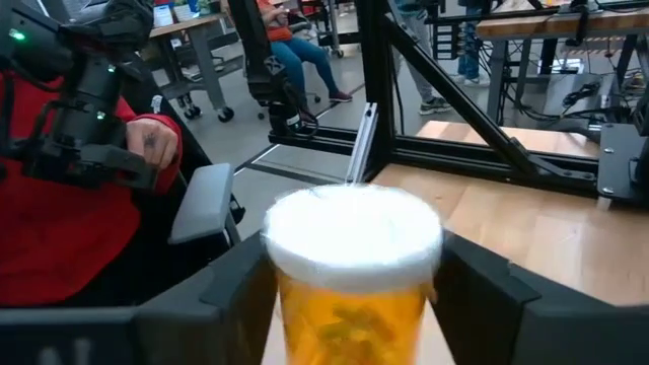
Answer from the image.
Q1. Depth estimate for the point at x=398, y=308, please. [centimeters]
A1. The depth is 7.8 cm.

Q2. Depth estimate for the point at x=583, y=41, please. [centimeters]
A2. The depth is 136.6 cm.

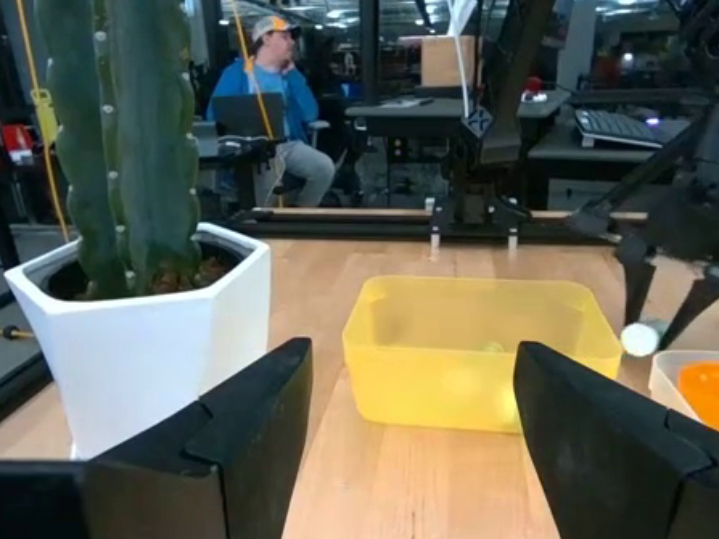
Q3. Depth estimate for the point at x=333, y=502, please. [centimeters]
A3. The depth is 31.2 cm.

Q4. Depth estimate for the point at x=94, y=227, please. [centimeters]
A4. The depth is 27.8 cm.

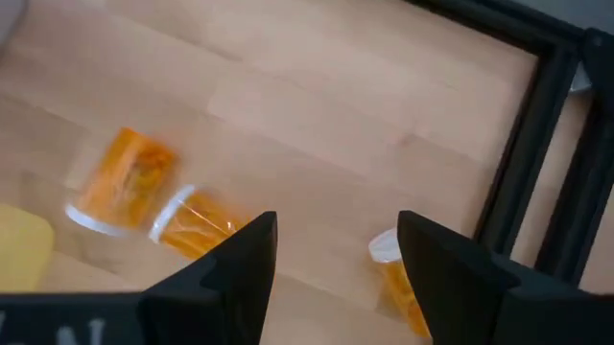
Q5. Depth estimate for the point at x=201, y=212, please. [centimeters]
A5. The depth is 23.8 cm.

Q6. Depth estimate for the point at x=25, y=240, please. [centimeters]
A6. The depth is 23.2 cm.

